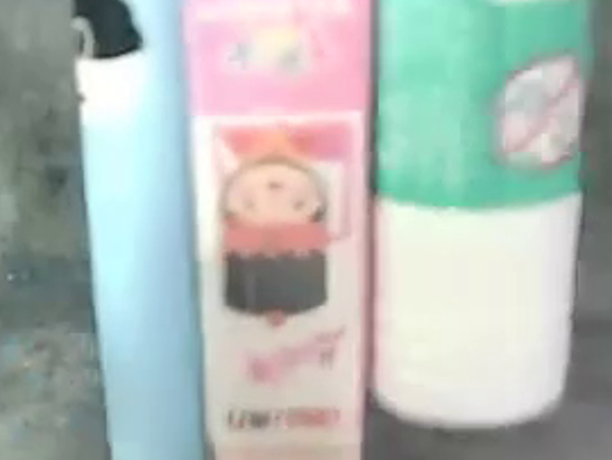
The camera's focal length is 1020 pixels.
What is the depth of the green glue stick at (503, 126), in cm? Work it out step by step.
Physical size ≈ 2.0 cm
Opposite edges: (377, 126), (583, 126)
Apparent size = 583 − 377 = 206 px
Distance = focal length × physical size ÷ apparent size = 1020 × 2.0 ÷ 206 = 9.9 cm
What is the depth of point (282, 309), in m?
0.105
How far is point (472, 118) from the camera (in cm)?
9.4
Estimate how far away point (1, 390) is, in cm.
12.4
